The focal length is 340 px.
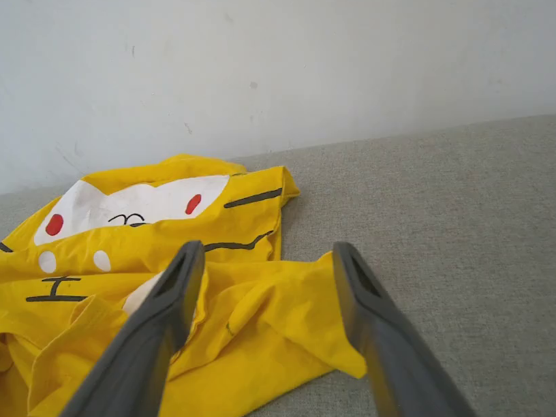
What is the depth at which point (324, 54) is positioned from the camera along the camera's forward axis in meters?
0.431

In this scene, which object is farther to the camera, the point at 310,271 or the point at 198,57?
the point at 198,57

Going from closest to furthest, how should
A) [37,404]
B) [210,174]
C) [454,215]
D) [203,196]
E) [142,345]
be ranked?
[142,345], [37,404], [454,215], [203,196], [210,174]

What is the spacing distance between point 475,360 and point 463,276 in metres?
0.055

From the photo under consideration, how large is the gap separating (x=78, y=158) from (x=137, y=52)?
262mm

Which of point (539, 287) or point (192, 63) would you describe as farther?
point (192, 63)

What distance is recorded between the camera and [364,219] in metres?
0.274

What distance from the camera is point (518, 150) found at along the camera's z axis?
311mm

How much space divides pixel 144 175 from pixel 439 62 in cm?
37.9

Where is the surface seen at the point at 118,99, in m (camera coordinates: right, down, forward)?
(-0.248, -0.168, 0.513)

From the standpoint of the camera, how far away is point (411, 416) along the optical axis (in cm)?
6.5

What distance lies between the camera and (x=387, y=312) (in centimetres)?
8.7

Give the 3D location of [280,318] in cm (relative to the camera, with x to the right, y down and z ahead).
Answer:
(0.1, 6.2, 19.2)

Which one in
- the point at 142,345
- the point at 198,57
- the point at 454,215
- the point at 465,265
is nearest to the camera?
the point at 142,345

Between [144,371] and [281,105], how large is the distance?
1.508ft

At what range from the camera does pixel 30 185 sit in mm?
679

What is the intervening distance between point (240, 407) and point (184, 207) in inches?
6.93

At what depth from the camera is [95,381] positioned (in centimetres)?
6.3

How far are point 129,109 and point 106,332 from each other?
1.357 ft

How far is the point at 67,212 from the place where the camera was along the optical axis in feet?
1.061

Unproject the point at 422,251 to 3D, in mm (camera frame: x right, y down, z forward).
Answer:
(100, 30, 240)

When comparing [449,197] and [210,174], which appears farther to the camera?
[210,174]

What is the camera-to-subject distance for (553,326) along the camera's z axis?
0.607 ft
